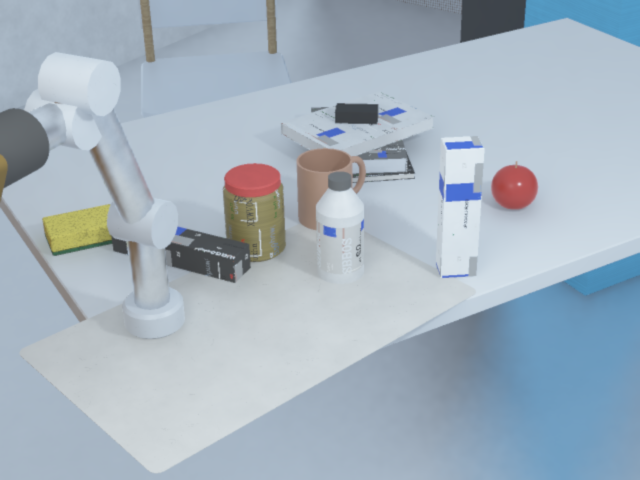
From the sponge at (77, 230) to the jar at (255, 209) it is 0.3 m.
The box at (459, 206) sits 1.4 m from the camera.
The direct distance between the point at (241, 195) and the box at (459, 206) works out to 0.3 m.
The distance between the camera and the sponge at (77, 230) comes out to 1.5 m.
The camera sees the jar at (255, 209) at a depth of 1.4 m.
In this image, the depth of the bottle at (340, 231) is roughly 1.4 m.
